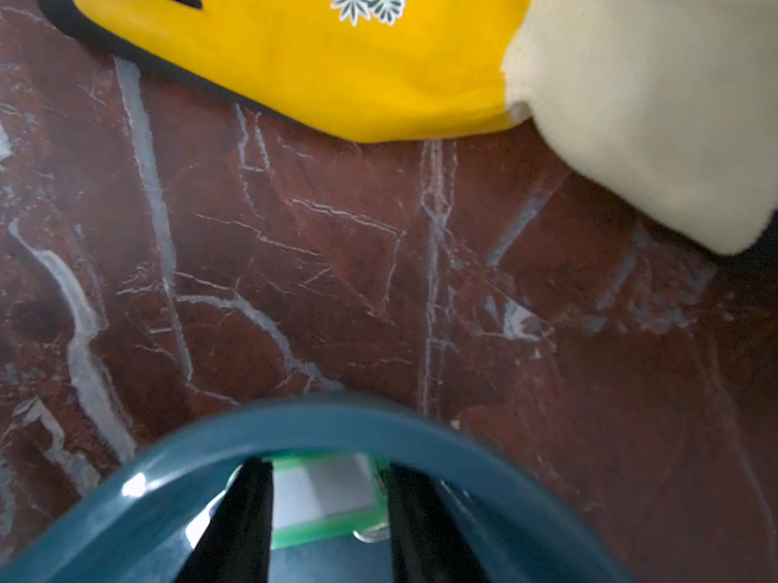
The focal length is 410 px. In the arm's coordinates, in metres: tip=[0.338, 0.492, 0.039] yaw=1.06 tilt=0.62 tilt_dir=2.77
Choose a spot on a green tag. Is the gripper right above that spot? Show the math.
Green tag: at (326, 495)
Going straight down, the gripper lands at: (339, 439)
Offset right in the picture ≈ -0.003 m
Offset up in the picture ≈ -0.013 m
Picture right, in the arm's axes = (cos(yaw), sin(yaw)) = (cos(1.06), sin(1.06)) = (0.489, 0.872)
Picture up, in the arm's axes = (-sin(yaw), cos(yaw)) = (-0.872, 0.489)
Move = offset right × picture right + offset up × picture up = -0.003 × (0.489, 0.872) + (-0.013) × (-0.872, 0.489) = (0.010, -0.009) m
Target = tip + move = (0.338, 0.492) + (0.010, -0.009) = (0.348, 0.483) m
Length of the move = √(0.010² + (-0.009)²) = 0.013 m
Lined up (within 0.02 m)? 0.013 < 0.02, so yes
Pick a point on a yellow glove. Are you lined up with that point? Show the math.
Yellow glove: at (326, 15)
Going straight down, the gripper lands at: (339, 439)
Offset right in the picture ≈ -0.002 m
Offset up in the picture ≈ 0.109 m
Picture right, in the arm's axes = (cos(yaw), sin(yaw)) = (cos(1.06), sin(1.06)) = (0.489, 0.872)
Picture up, in the arm's axes = (-sin(yaw), cos(yaw)) = (-0.872, 0.489)
Move = offset right × picture right + offset up × picture up = -0.002 × (0.489, 0.872) + 0.109 × (-0.872, 0.489) = (-0.096, 0.052) m
Target = tip + move = (0.338, 0.492) + (-0.096, 0.052) = (0.242, 0.544) m
Length of the move = √((-0.096)² + 0.052²) = 0.109 m
Lined up (within 0.02 m)? 0.109 ≥ 0.02, so no
